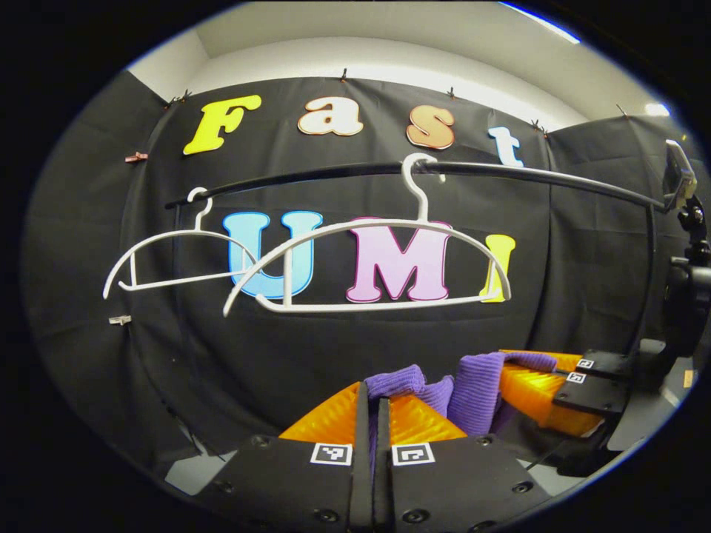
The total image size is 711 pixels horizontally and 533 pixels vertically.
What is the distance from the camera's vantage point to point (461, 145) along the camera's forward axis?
77.5cm

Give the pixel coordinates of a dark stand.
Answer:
(690, 296)

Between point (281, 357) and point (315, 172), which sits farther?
point (281, 357)

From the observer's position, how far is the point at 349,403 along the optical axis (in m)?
0.105

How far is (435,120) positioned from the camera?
29.98 inches

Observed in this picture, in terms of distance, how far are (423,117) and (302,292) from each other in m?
0.900

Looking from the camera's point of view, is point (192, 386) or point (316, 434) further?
point (192, 386)

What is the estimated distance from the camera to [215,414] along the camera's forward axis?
0.723 meters

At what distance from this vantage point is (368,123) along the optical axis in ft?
2.424

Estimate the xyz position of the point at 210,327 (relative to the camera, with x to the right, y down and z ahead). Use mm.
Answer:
(-522, 242, 709)

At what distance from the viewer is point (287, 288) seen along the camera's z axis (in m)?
0.220

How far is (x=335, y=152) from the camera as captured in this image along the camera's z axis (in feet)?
2.408

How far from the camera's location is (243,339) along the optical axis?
72.6 cm

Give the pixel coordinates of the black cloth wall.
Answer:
[84, 222]

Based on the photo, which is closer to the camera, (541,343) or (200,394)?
(200,394)

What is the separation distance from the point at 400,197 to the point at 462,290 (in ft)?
1.434

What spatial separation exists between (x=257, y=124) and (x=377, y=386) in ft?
3.140

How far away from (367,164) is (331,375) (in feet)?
2.494

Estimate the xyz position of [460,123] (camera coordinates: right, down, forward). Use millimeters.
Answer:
(435, -703, 771)

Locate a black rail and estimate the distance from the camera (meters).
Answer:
(492, 169), 0.218 meters
